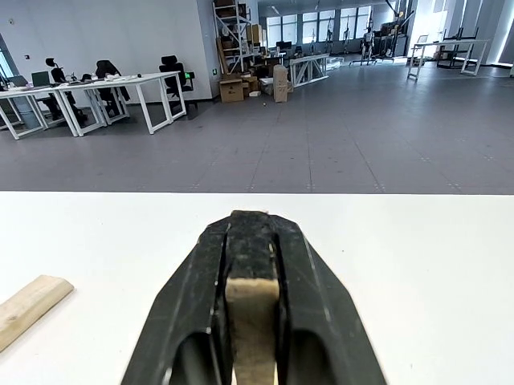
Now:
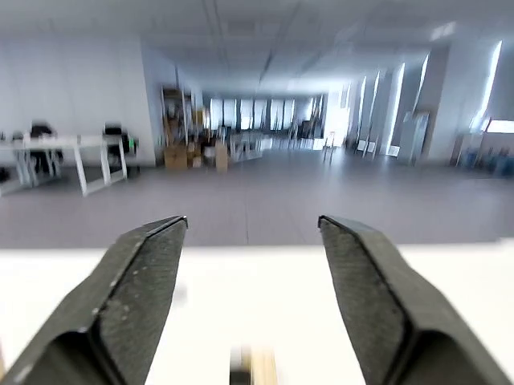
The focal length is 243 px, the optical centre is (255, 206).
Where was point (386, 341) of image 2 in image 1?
on the gripper
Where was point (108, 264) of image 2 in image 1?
on the gripper
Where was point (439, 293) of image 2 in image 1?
on the gripper
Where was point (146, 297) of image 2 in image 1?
on the gripper
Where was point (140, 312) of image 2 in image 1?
on the gripper
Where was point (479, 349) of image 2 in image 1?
on the gripper
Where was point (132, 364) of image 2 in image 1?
on the gripper
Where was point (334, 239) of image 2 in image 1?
on the gripper
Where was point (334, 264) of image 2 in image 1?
on the gripper
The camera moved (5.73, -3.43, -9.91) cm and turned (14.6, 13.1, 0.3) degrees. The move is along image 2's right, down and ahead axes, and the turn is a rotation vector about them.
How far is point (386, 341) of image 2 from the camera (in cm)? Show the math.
In image 1: it moves with the camera, so can't triangulate
Estimated depth ≈ 5.7 cm
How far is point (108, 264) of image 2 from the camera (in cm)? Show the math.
In image 1: it moves with the camera, so can't triangulate
Estimated depth ≈ 6.3 cm
